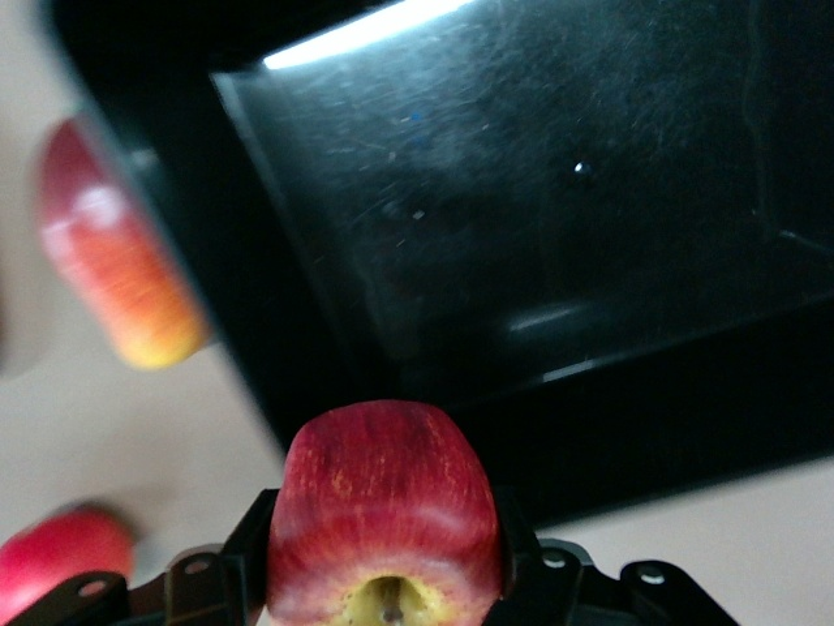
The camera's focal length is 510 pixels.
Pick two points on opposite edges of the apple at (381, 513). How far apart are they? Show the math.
Actual size ≈ 5.9 cm
Edge pixels: (273, 513), (497, 513)
Size in pixels = 497 - 273 = 224 px
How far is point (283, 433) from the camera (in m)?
0.199
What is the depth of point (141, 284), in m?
0.221
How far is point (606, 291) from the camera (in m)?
0.277
